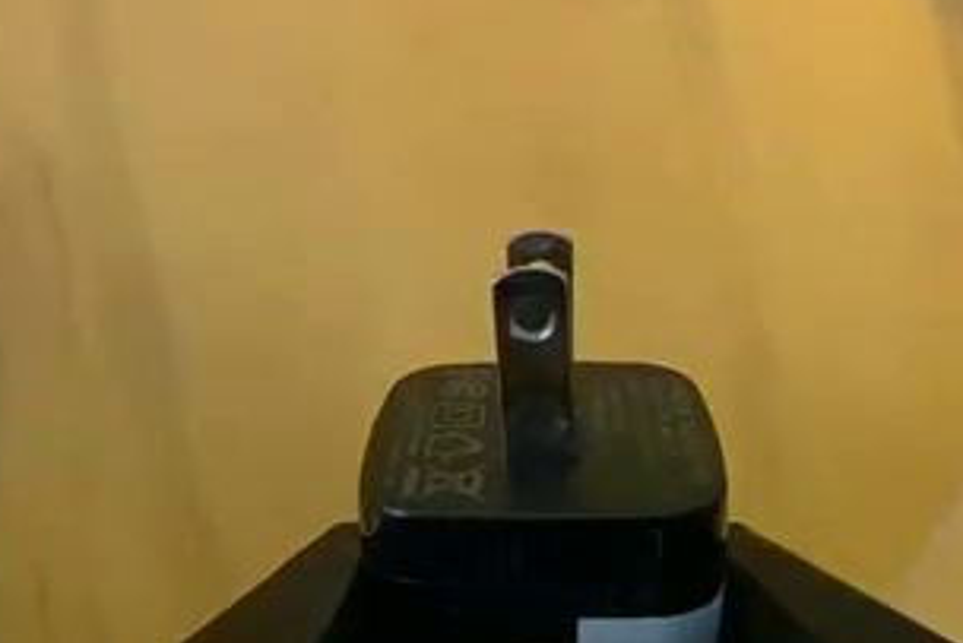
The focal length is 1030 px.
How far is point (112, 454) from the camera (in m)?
0.14
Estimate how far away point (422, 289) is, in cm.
15.1
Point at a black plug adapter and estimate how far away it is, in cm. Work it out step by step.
Pixel: (540, 470)
Edges: (362, 541), (720, 541)
Apparent span = 720 - 362 = 358 px
True span ~ 3.1 cm
Distance from the camera = focal length * true span / apparent span = 1030 * 3.1 / 358 = 8.9 cm
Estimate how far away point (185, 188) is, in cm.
14.7
